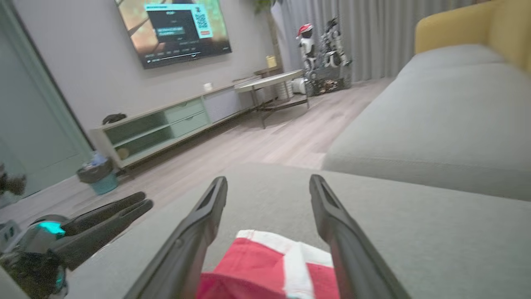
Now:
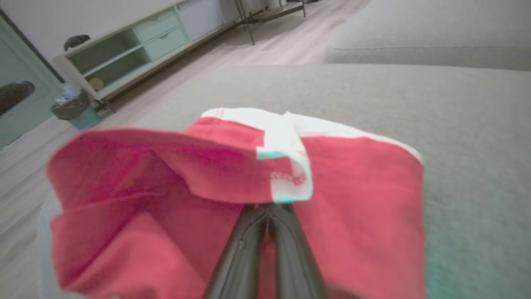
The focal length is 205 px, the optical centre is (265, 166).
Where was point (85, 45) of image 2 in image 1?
[121, 122]
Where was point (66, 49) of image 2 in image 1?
[104, 123]
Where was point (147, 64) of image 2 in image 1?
[171, 140]
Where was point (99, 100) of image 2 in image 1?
[122, 168]
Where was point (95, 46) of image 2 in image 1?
[129, 123]
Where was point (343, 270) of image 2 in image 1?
out of view
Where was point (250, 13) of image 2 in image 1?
[263, 102]
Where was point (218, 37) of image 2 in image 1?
[234, 119]
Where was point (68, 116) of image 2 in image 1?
[90, 179]
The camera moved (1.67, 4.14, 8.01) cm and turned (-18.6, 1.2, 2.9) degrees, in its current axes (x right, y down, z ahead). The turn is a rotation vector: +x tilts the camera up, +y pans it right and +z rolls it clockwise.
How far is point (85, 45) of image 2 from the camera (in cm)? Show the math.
Match in image 1: (121, 122)
Lens distortion: too large to triangulate
Depth by eye ≈ 143.1 cm
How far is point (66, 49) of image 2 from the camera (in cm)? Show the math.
Match in image 1: (104, 123)
Lens distortion: too large to triangulate
Depth by eye ≈ 145.8 cm
